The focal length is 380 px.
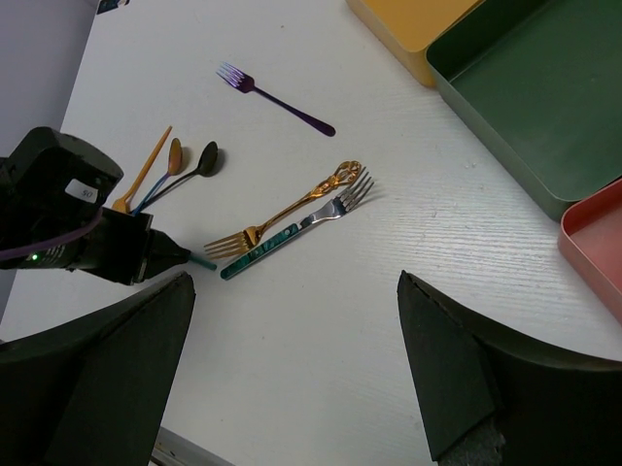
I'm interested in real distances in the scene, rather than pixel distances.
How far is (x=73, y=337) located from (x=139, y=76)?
68.7 centimetres

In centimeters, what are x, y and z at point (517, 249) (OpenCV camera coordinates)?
(17.1, 0.9, 31.4)

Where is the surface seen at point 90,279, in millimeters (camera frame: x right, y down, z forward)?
(-344, 63, 589)

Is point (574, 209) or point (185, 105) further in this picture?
point (185, 105)

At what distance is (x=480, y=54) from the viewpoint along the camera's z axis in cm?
36.4

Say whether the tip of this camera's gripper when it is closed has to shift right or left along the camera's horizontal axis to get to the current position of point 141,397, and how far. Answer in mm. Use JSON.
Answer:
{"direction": "left", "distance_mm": 41}

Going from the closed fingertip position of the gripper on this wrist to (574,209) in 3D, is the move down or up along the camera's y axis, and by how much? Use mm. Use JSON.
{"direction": "up", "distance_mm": 37}

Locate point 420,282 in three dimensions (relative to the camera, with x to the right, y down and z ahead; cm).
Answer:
(3.7, 1.5, 13.1)

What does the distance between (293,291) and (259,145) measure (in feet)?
0.635

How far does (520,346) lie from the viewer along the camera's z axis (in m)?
0.079

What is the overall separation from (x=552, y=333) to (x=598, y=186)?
0.396 feet

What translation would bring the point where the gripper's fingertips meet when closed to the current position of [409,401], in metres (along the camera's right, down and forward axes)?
(0.091, 0.124, 0.178)

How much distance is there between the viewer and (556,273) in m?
0.297

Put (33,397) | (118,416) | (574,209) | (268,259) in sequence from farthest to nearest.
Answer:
(268,259), (574,209), (118,416), (33,397)

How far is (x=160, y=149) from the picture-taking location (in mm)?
573

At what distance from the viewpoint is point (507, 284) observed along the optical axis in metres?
0.312

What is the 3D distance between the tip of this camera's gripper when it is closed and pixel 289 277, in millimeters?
266

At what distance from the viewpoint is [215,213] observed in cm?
48.9

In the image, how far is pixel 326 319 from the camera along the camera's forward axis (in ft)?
1.253

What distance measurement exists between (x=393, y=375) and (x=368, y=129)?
24.9 cm

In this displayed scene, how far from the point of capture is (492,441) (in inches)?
2.92

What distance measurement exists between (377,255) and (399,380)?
11.5 centimetres

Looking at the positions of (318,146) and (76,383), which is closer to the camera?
(76,383)

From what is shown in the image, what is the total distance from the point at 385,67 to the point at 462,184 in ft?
0.539

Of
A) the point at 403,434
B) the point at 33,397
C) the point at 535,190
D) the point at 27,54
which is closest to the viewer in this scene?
the point at 33,397

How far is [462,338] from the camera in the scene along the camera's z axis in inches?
3.47

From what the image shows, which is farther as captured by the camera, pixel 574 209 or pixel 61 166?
pixel 61 166
